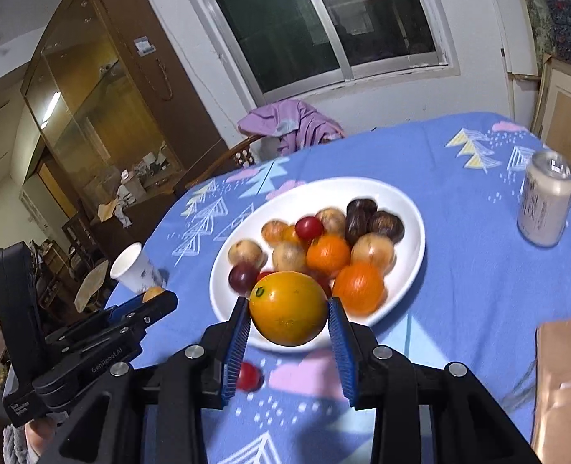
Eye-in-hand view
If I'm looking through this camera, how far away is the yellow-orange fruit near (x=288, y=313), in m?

Roughly 0.105m.

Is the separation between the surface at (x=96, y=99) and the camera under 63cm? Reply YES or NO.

NO.

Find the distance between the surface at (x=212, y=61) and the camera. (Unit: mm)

1136mm, roughly.

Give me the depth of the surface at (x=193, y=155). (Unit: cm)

The camera is 123.2cm from the surface at (x=193, y=155).

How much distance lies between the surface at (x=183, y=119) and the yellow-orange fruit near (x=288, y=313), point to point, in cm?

Roughly 134.1cm.

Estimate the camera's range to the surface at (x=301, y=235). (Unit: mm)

278mm, roughly.

